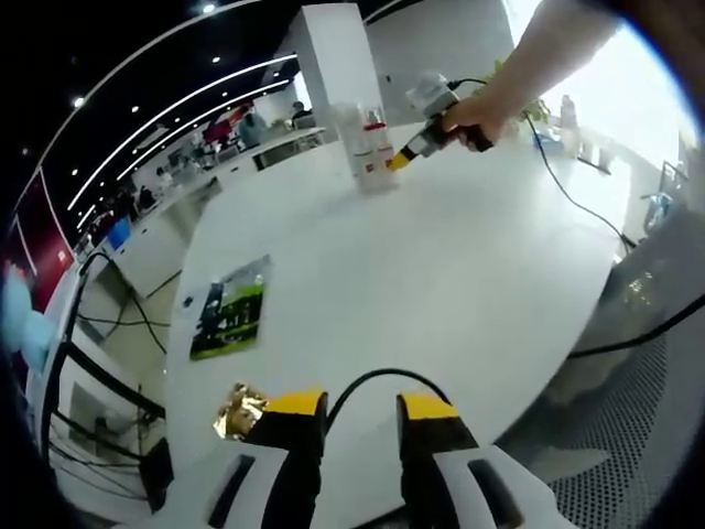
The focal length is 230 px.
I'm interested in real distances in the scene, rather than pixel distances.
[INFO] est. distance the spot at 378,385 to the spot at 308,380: 6.1 cm
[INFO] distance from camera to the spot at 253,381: 19.4 cm
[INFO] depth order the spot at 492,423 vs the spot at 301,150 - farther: the spot at 301,150
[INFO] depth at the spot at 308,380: 18.7 cm
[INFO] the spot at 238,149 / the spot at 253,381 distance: 439.3 cm
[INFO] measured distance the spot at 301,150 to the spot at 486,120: 282.9 cm
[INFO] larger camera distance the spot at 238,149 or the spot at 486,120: the spot at 238,149
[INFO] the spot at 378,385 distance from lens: 17.3 cm
